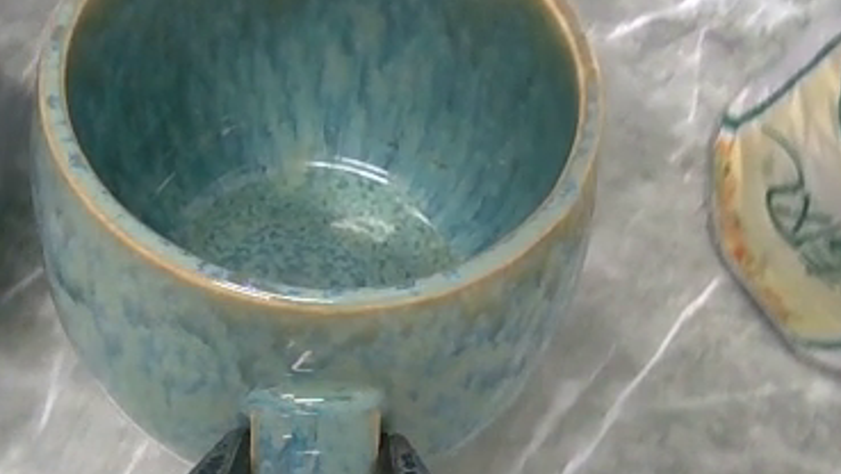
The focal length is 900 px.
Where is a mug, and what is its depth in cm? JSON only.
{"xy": [317, 146], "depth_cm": 20.3}
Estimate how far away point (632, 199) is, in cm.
24.6
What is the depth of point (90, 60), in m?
0.15
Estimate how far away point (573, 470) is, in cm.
23.7
